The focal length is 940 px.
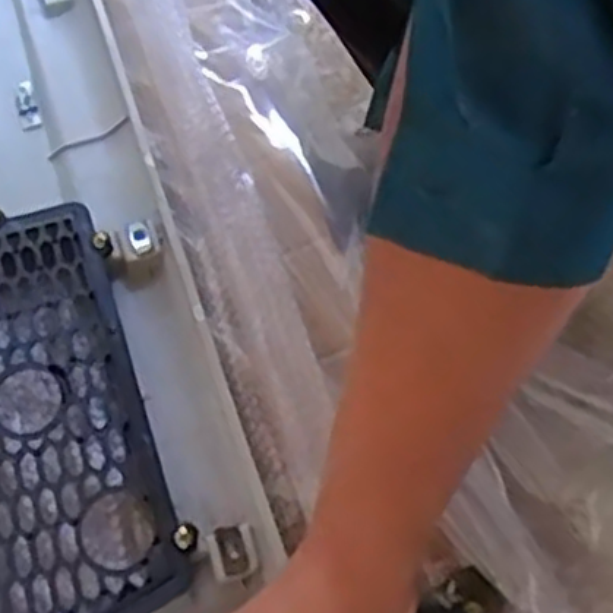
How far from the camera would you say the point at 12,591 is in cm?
50.1

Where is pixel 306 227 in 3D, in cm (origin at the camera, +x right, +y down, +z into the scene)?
(-0.1, -4.9, 58.1)

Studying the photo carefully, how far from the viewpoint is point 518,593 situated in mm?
459

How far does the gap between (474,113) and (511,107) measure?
12mm

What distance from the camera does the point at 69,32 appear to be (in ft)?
2.201

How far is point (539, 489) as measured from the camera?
0.635 metres

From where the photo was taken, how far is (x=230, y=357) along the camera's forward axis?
1.839 ft

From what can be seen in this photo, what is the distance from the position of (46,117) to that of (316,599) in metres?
0.392

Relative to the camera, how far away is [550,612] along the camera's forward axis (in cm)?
44.0

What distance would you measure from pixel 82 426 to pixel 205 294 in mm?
106

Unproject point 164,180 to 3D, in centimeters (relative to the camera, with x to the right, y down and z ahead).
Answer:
(-9.4, -8.3, 61.6)

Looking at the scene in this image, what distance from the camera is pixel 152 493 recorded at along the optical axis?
515 millimetres

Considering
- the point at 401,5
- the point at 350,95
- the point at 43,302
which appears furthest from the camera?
the point at 350,95

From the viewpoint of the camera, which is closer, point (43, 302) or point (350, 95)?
point (43, 302)

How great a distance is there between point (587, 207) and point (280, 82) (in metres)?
0.339

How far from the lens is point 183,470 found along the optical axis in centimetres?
56.4

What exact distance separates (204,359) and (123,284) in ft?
0.259

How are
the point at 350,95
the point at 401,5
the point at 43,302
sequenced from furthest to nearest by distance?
the point at 350,95
the point at 43,302
the point at 401,5

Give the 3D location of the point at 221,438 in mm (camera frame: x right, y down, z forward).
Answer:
(-50, 74, 556)

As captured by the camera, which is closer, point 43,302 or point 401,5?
point 401,5

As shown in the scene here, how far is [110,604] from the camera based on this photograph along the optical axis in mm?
496

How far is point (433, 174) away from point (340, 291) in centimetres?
22.9
